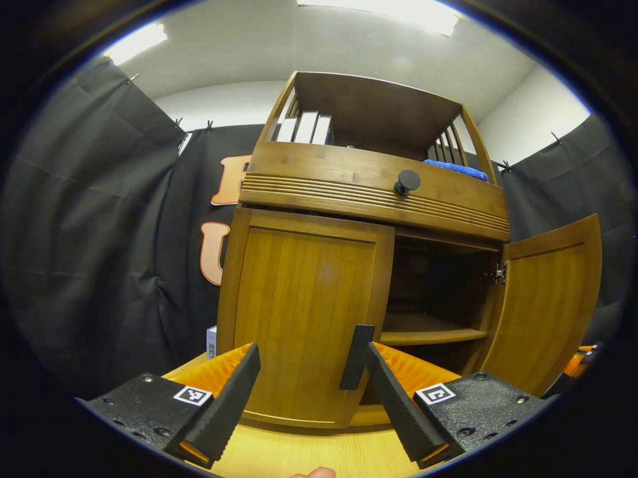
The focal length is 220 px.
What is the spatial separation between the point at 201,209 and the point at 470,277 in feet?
3.662

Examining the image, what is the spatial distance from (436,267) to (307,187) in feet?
1.810

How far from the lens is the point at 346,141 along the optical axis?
78.8 cm

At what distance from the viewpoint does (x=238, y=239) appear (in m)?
0.336

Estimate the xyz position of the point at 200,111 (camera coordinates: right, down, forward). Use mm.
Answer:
(-1130, -1420, 1461)

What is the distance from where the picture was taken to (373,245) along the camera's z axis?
34.2 centimetres

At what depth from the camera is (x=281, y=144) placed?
1.230 ft

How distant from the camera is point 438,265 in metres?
0.627

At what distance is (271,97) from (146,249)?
164.2 centimetres

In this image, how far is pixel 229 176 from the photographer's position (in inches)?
36.75

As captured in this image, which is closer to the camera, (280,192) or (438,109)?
(280,192)

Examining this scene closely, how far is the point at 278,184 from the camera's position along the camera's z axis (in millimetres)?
353

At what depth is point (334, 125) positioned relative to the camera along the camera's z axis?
29.22 inches

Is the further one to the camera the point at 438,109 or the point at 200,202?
the point at 200,202

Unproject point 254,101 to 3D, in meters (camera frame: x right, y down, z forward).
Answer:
(-0.545, -1.367, 1.431)

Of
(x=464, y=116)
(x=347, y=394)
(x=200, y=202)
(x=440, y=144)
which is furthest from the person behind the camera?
(x=200, y=202)

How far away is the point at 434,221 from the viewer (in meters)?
0.339

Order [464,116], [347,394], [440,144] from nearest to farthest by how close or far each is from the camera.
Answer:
[347,394], [464,116], [440,144]

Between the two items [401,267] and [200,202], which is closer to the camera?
[401,267]

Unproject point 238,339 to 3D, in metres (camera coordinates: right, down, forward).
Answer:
(-0.136, 0.195, 0.307)

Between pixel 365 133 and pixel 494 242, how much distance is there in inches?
27.07

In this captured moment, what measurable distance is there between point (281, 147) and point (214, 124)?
46.18 inches

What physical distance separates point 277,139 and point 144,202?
809 millimetres
